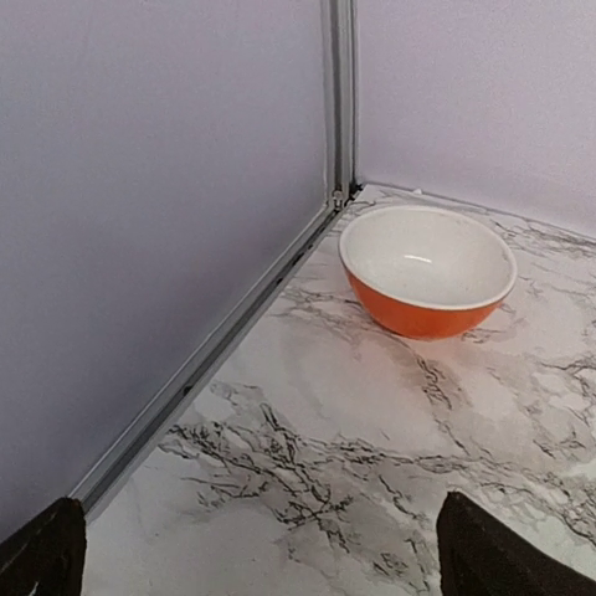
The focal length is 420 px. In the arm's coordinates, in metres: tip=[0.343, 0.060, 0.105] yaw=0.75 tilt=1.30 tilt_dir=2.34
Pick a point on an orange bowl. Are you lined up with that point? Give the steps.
Orange bowl: at (428, 270)
Going straight down, the gripper lands at: (278, 594)
Gap right in the image ≈ 0.118 m
Gap up in the image ≈ 0.198 m
Image right, in the arm's axes = (cos(yaw), sin(yaw)) = (cos(0.75), sin(0.75)) = (0.732, 0.682)
Image up, in the arm's axes = (-sin(yaw), cos(yaw)) = (-0.682, 0.732)
Move = gap right · image right + gap up · image up = 0.118 · (0.732, 0.682) + 0.198 · (-0.682, 0.732) = (-0.049, 0.225) m
New position = tip + move = (0.343, 0.060) + (-0.049, 0.225) = (0.294, 0.285) m
Distance to move = √((-0.049)² + 0.225²) = 0.230 m
Lined up (within 0.02 m)? 0.230 ≥ 0.02, so no
